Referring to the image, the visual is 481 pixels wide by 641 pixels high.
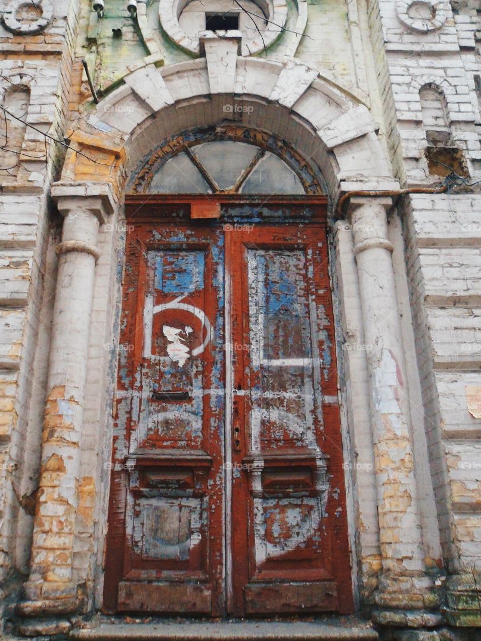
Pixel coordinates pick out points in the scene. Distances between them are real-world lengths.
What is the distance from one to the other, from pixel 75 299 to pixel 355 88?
344cm

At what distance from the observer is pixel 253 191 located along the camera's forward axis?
5.56 m

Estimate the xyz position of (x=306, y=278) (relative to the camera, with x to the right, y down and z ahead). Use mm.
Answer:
(608, -392, 5250)

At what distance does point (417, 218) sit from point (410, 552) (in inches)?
105

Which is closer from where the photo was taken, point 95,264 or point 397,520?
point 397,520

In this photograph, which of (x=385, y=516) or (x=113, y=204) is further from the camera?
(x=113, y=204)

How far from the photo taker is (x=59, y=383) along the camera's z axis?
4.34 metres

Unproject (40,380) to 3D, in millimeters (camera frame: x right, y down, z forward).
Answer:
(-1629, 486, 4550)

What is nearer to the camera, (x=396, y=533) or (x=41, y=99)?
(x=396, y=533)

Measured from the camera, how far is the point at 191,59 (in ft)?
18.4

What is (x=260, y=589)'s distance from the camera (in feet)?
14.0

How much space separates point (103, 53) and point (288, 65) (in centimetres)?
189

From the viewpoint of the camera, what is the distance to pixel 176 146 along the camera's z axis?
573 centimetres

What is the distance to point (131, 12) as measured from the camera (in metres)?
5.75

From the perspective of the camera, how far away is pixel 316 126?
536cm

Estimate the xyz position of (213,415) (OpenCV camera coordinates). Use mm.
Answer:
(-227, 799, 4750)

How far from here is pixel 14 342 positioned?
14.1 feet

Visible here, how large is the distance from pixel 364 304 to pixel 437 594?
2216 millimetres

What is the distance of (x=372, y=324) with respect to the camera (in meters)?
4.65

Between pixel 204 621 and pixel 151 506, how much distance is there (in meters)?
0.91

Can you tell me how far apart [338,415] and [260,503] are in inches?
38.5
